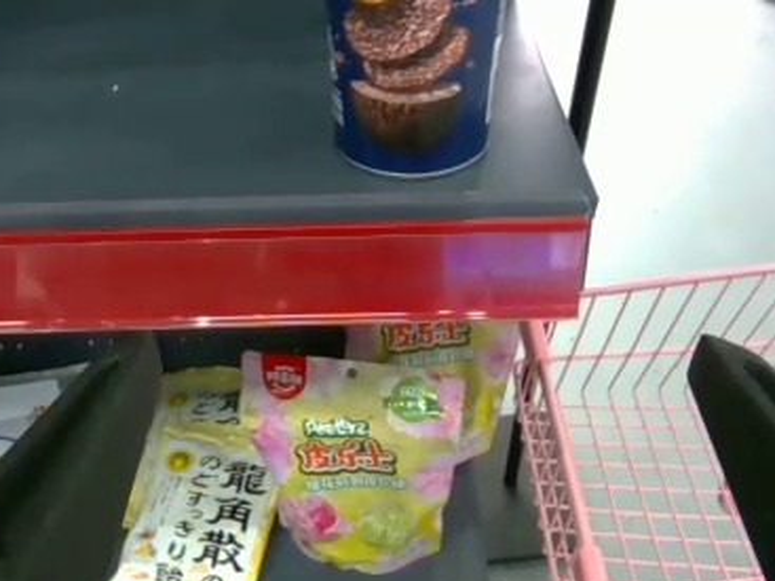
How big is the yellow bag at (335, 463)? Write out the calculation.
True span ≈ 15.5 cm
Endpoints: (261, 456), (450, 476)
Span in pixels = √((450 - 261)² + (476 - 456)²) = 190 px
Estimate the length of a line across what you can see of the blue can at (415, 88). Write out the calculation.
True span ≈ 6.0 cm
Endpoints: (334, 88), (490, 88)
Span in pixels = 490 - 334 = 156 px
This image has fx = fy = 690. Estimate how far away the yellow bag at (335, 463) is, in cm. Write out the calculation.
Distance = focal length × true span / span in pixels = 690 × 15.5 / 190 = 56.3 cm
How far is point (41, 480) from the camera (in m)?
0.087
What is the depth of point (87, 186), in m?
0.276
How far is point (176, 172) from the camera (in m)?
0.283
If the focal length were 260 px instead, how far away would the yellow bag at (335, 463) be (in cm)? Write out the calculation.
Distance = focal length × true span / span in pixels = 260 × 15.5 / 190 = 21.2 cm
